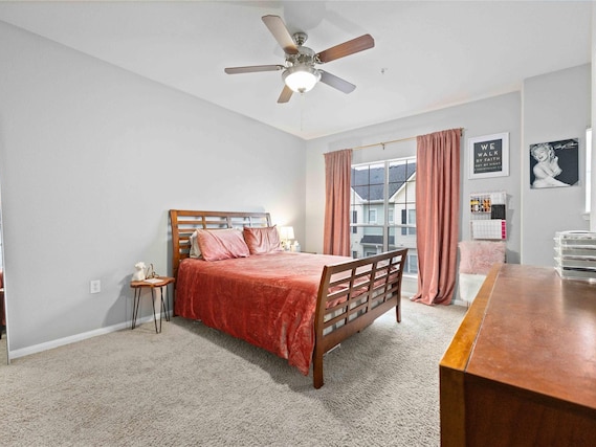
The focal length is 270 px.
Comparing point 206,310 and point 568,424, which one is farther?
point 206,310

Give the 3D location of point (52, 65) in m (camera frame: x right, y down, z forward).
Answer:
(-2.22, -1.44, 2.58)

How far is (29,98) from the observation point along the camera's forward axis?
2.47 meters

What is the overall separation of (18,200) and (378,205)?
4396 mm

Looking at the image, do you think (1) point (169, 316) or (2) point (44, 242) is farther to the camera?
(1) point (169, 316)

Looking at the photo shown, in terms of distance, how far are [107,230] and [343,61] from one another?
2.98 metres

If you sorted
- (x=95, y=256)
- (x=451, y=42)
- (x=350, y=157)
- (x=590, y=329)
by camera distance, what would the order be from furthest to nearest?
(x=350, y=157)
(x=95, y=256)
(x=451, y=42)
(x=590, y=329)

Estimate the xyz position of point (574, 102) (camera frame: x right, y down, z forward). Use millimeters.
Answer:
(2880, -1261, 2708)

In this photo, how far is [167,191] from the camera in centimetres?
341

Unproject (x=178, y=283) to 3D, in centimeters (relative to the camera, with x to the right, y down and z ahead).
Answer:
(-141, 72, 332)

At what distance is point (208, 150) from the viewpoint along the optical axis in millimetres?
3831

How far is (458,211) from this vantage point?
3.60m

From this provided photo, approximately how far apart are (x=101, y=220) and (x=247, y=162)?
2.14 m

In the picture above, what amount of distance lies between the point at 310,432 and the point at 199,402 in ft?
2.47

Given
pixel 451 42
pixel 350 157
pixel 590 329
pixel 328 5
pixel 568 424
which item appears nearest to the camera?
pixel 568 424

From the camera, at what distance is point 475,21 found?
7.03 feet

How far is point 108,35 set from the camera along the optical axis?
2468 mm

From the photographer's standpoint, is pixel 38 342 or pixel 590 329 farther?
pixel 38 342

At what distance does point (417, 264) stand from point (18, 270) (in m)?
4.46

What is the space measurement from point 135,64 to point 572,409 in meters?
3.81

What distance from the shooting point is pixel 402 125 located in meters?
4.16

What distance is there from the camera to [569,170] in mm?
2740

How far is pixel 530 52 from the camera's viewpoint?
2512 mm
